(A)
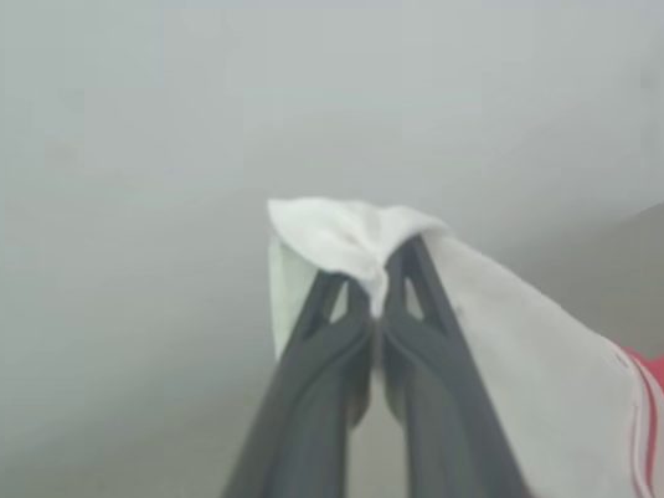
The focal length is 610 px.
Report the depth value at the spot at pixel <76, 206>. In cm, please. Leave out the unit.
57.7

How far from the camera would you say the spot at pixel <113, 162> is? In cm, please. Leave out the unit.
57.1

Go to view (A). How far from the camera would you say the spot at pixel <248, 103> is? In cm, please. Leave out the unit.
58.6

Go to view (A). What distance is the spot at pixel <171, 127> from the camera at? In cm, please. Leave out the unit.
57.3

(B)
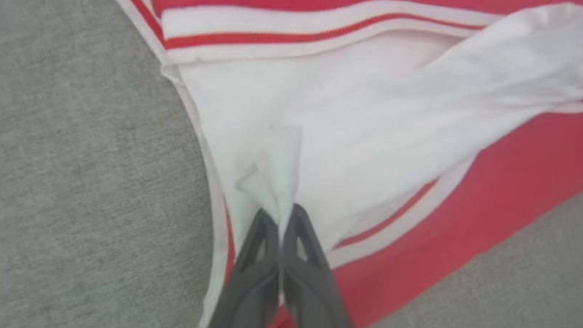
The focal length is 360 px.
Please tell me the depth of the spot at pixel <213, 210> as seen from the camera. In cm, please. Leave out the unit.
13.5

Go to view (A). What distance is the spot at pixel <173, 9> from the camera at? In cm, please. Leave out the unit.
53.0

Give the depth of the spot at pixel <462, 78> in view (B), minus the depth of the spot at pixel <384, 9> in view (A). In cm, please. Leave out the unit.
-43.7

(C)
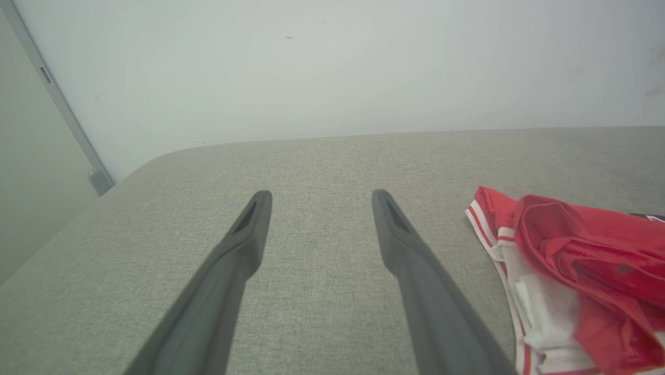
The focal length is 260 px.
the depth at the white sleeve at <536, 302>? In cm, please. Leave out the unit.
16.0

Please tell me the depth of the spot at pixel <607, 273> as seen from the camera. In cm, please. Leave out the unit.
14.0

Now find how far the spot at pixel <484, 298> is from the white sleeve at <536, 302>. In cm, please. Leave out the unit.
3.5

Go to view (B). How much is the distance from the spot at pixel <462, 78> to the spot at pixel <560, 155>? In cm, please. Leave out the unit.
6.8

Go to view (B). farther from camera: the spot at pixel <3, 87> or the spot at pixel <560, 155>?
spot at pixel <560, 155>

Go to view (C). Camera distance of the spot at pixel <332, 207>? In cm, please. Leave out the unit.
28.3

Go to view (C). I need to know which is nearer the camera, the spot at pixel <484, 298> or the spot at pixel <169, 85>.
spot at pixel <484, 298>

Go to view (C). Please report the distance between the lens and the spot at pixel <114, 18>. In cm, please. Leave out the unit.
53.2

